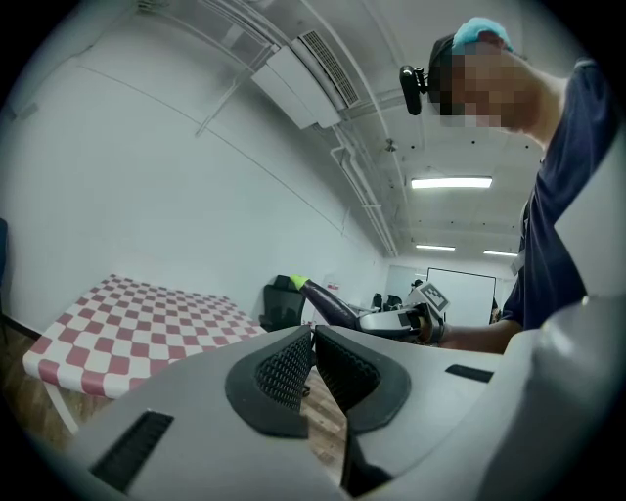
[request] Which is farther from the spot the photo was taken from, the point at x=408, y=333 or the point at x=269, y=204? Answer in a sentence.
[reply] That would be the point at x=269, y=204.
[request] When you look at this photo, can you tell me which of the two, the point at x=418, y=250 or the point at x=351, y=117, is positioned farther away from the camera that took it? Answer in a sentence.
[reply] That would be the point at x=418, y=250.
[request] Which is closest to the camera between the point at x=216, y=205 and the point at x=420, y=166? Answer in a sentence.
[reply] I'd say the point at x=216, y=205.
[request] Could you check if the point at x=433, y=206 is closer to the camera than 1 meter?
[reply] No
